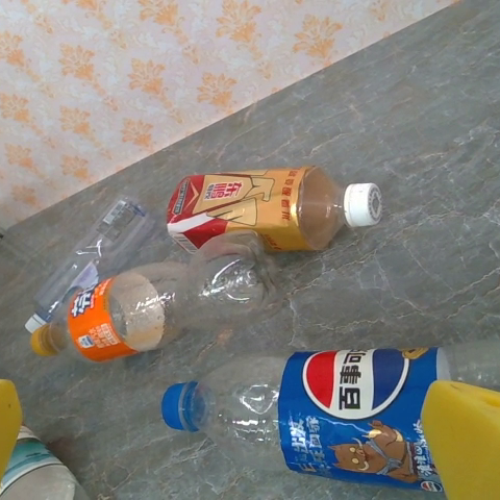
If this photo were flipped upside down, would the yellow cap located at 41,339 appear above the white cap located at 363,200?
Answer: yes
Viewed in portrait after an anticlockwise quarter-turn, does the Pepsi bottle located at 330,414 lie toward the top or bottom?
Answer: top
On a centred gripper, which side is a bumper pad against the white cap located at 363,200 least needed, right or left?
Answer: left
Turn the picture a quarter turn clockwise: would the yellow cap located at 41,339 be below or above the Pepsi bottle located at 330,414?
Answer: above
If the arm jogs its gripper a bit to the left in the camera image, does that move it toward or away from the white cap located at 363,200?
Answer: away from
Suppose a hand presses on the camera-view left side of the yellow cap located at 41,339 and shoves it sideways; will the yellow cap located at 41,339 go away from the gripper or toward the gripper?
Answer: toward the gripper
